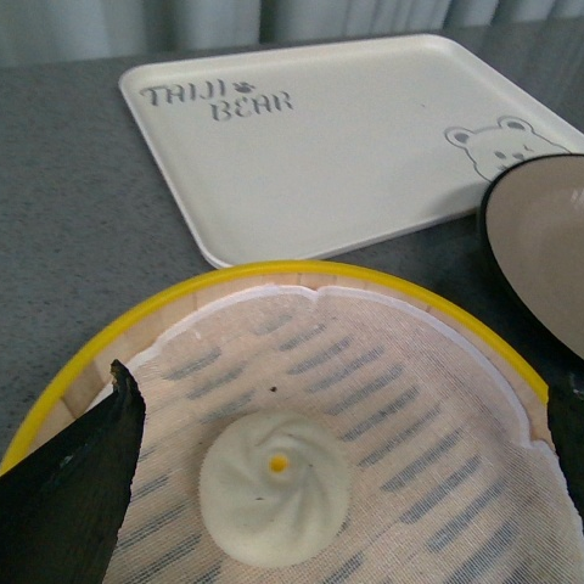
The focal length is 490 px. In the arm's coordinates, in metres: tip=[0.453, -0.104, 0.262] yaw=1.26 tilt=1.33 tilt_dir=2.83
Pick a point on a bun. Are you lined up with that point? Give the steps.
Bun: at (275, 487)
Going straight down, the gripper lands at: (309, 562)
Gap right in the picture ≈ -0.013 m
Gap up in the picture ≈ 0.020 m
Picture right, in the arm's axes = (cos(yaw), sin(yaw)) = (cos(1.26), sin(1.26)) = (0.306, 0.952)
Picture up, in the arm's axes = (-sin(yaw), cos(yaw)) = (-0.952, 0.306)
Move = gap right × picture right + gap up × picture up = -0.013 × (0.306, 0.952) + 0.020 × (-0.952, 0.306) = (-0.023, -0.006) m
Goal = tip + move = (0.453, -0.104) + (-0.023, -0.006) = (0.430, -0.110) m
Length of the move = √((-0.023)² + (-0.006)²) = 0.024 m
Lined up (within 0.02 m)? 0.024 ≥ 0.02, so no
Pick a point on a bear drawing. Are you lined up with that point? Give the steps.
Bear drawing: at (506, 145)
Going straight down, the gripper lands at: (309, 562)
Gap right in the picture ≈ 0.187 m
Gap up in the picture ≈ 0.360 m
Picture right, in the arm's axes = (cos(yaw), sin(yaw)) = (cos(1.26), sin(1.26)) = (0.306, 0.952)
Picture up, in the arm's axes = (-sin(yaw), cos(yaw)) = (-0.952, 0.306)
Move = gap right × picture right + gap up × picture up = 0.187 × (0.306, 0.952) + 0.360 × (-0.952, 0.306) = (-0.285, 0.288) m
Goal = tip + move = (0.453, -0.104) + (-0.285, 0.288) = (0.168, 0.184) m
Length of the move = √((-0.285)² + 0.288²) = 0.405 m
Lined up (within 0.02 m)? 0.405 ≥ 0.02, so no
